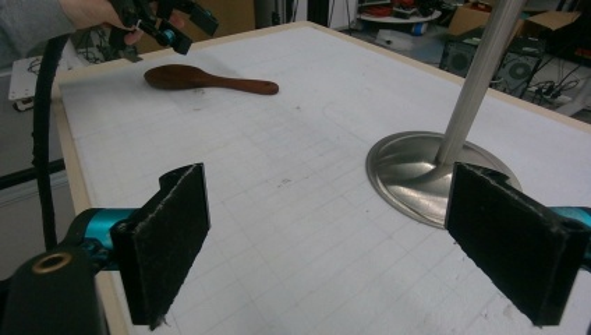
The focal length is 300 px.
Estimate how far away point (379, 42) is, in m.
2.52
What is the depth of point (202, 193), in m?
0.09
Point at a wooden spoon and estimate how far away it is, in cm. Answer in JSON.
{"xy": [174, 76], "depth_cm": 47.1}
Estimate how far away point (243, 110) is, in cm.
40.5
